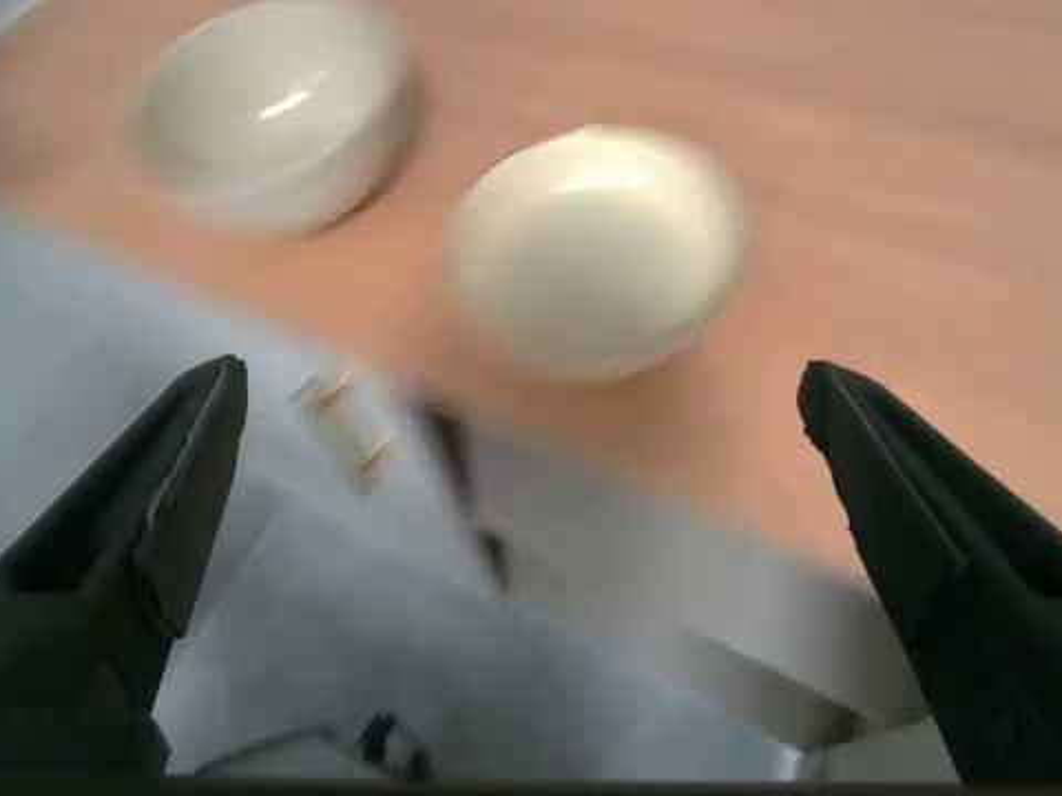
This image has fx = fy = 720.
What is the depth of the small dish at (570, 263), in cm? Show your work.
Physical size ≈ 14.4 cm
Edge pixels: (457, 303), (741, 204)
Apparent size = √((741 - 457)² + (303 - 204)²) = 301 px
Distance from the camera = focal length × physical size / apparent size = 720 × 14.4 / 301 = 34.4 cm
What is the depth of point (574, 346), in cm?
31.1
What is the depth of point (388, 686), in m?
1.017
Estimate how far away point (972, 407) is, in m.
0.273
